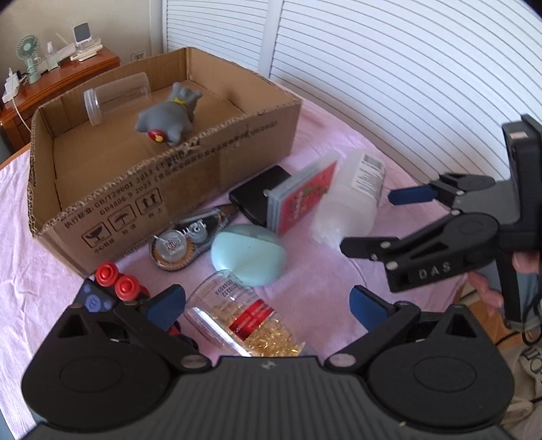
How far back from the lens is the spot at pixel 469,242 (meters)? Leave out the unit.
0.114
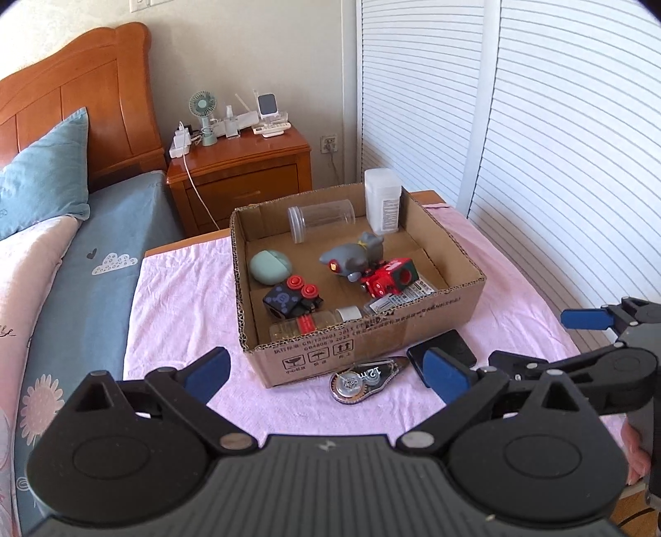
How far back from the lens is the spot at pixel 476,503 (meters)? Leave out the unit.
0.039
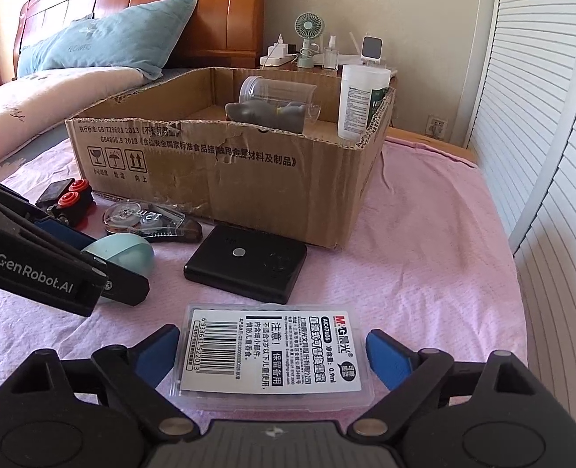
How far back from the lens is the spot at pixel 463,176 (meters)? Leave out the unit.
0.335
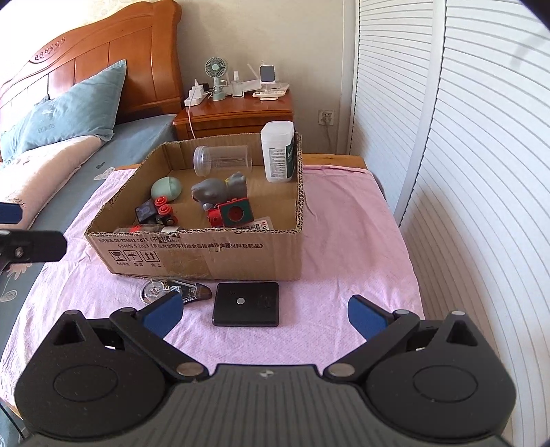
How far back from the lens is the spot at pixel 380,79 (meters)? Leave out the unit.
0.760
